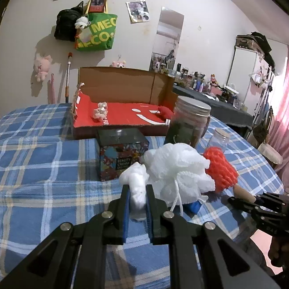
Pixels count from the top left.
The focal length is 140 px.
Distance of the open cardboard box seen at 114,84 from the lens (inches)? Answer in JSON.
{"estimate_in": 18.0}
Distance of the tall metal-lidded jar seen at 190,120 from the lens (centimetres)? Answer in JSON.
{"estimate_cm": 19.0}
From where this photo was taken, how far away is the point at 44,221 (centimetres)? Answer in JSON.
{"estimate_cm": 11.2}
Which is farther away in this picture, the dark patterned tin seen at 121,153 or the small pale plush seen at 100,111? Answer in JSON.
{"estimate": "small pale plush"}
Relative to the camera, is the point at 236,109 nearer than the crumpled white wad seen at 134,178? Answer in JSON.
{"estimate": false}
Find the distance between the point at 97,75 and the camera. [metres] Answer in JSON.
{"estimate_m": 0.413}
